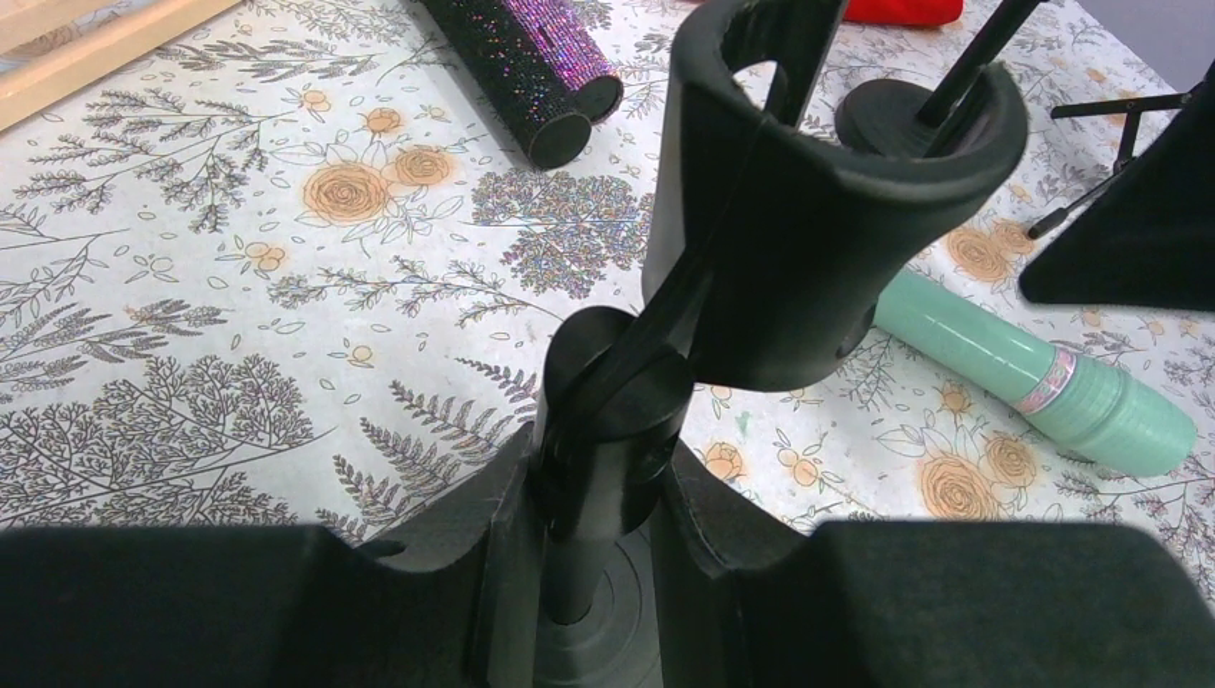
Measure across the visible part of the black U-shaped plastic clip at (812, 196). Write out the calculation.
True size: about 3.5 cm
Edge pixels: (660, 177), (968, 216)
Size in pixels = sqrt((968 - 660)^2 + (216 - 177)^2) = 310 px
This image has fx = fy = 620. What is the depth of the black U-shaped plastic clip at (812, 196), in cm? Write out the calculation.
Distance = focal length * true size / size in pixels = 620 * 3.5 / 310 = 7.0 cm
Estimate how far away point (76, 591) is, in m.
0.031
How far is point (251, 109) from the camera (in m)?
0.316
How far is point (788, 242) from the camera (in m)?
0.068
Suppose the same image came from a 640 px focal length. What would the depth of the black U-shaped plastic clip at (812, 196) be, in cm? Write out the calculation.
Distance = focal length * true size / size in pixels = 640 * 3.5 / 310 = 7.2 cm
